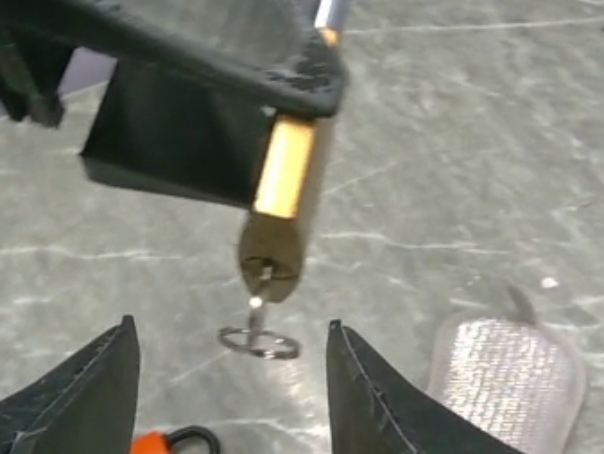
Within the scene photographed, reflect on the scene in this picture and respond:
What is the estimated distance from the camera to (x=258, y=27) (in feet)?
0.522

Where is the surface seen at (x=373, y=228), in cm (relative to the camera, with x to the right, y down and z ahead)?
(5.2, 0.2, 52.5)

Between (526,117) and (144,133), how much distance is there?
0.423 meters

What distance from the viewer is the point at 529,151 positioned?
560mm

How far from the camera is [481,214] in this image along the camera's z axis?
20.80 inches

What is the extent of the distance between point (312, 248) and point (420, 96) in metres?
0.173

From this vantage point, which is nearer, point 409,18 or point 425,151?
point 425,151

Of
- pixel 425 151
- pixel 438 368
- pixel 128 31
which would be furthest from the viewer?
pixel 425 151

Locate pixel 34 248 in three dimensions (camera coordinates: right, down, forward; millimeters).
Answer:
(-204, 16, 526)

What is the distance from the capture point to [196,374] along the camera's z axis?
46.4 cm

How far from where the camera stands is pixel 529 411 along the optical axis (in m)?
0.428

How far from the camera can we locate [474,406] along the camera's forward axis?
1.416 feet

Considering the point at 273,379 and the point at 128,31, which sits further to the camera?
the point at 273,379

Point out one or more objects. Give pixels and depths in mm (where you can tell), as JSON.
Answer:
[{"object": "key", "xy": [257, 316]}, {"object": "padlock", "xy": [284, 196], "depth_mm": 154}]

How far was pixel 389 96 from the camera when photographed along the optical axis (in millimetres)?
599

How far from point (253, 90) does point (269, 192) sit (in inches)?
0.90

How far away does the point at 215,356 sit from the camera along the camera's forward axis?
1.547 ft

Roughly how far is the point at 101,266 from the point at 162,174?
31.1cm
